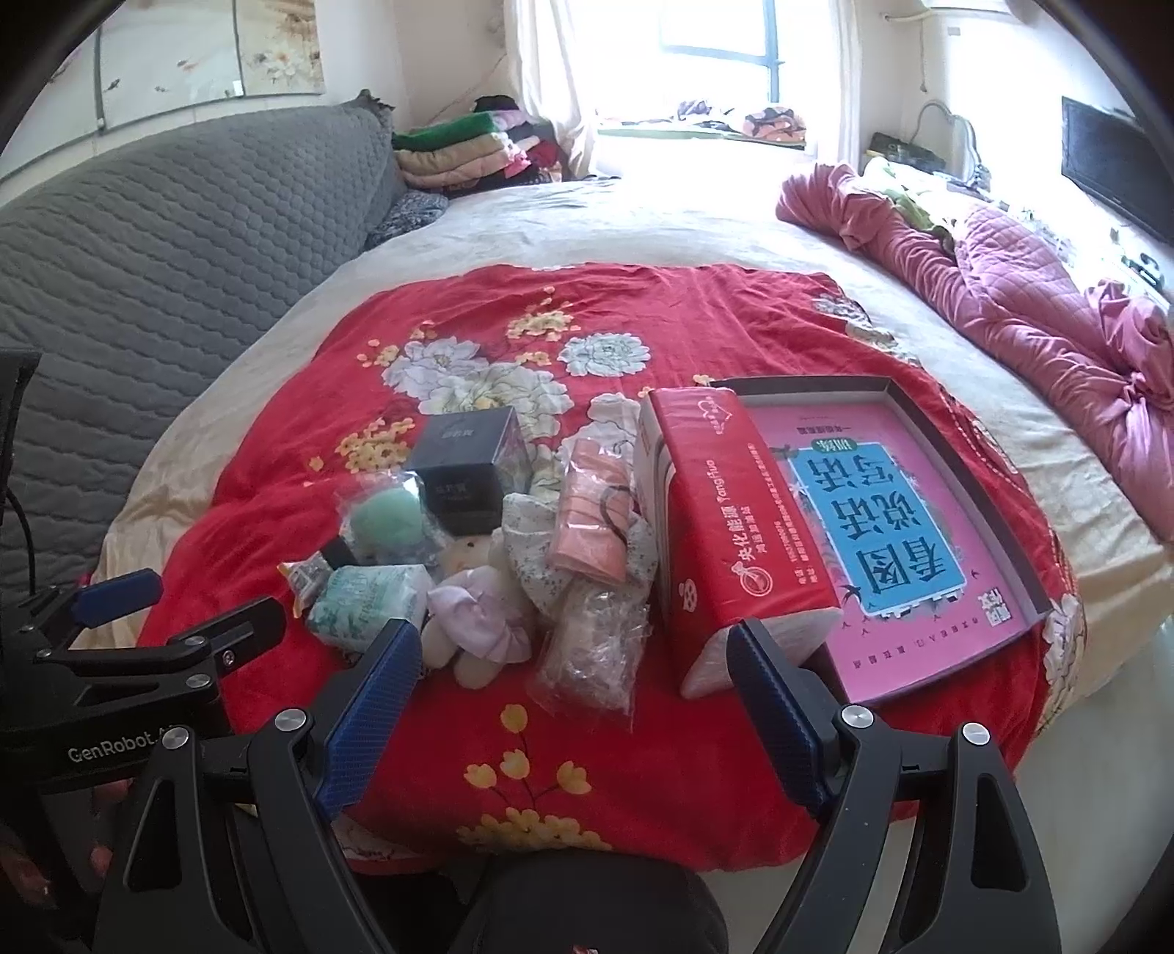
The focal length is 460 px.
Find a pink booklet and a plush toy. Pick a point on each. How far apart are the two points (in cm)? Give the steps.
Pink booklet: pixel (910, 538), depth ~ 29.2 cm
Plush toy: pixel (483, 624), depth ~ 24.6 cm
Difference in the image plane ~ 32.3 cm
Depth difference = 29.2 - 24.6 = 4.6 cm
Total distance = sqrt(difference in the image plane**2 + depth difference**2) = sqrt(32.3**2 + 4.6**2) = 32.6 cm
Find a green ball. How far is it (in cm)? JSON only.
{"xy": [389, 521], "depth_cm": 28.4}
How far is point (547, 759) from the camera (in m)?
0.217
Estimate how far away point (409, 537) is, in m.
0.284
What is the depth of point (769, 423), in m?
0.392
